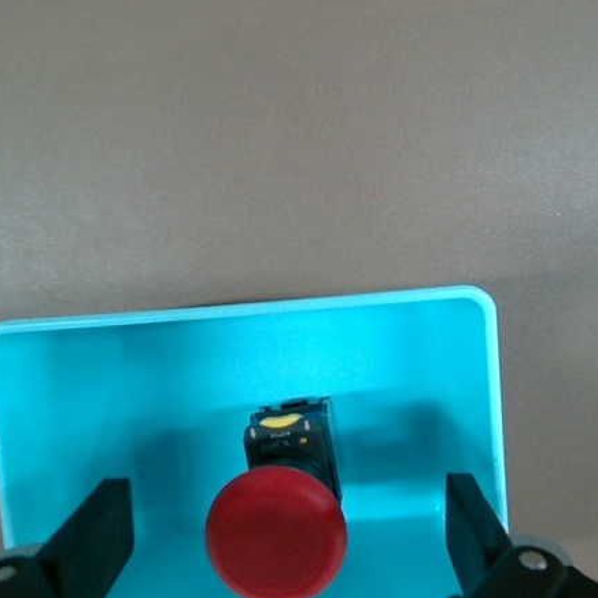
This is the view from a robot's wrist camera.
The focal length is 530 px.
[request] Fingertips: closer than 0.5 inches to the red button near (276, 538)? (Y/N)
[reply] N
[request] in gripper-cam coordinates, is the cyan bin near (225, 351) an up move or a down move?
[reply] up
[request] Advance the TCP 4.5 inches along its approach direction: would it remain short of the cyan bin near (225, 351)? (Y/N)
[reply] N
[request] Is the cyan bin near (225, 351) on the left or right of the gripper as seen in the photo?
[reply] left
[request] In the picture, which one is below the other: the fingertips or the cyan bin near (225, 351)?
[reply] the fingertips
